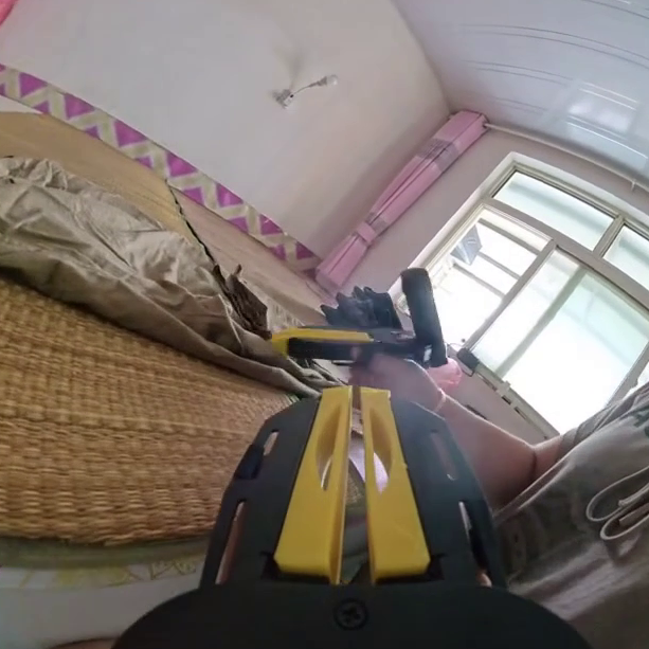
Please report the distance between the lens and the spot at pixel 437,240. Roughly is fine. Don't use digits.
three hundred twenty-six centimetres

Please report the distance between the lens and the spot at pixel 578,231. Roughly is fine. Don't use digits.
two hundred forty-two centimetres

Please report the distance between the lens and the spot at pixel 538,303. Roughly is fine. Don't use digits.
two hundred forty-nine centimetres

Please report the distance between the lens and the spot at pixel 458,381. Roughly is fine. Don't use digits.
two hundred thirty-one centimetres

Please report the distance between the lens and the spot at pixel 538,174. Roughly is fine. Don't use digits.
two hundred eighty centimetres

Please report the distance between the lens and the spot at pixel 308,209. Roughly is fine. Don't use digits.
three hundred forty-eight centimetres

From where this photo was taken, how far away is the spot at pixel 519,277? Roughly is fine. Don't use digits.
two hundred sixty-five centimetres

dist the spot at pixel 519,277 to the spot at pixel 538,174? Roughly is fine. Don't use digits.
one hundred forty-seven centimetres

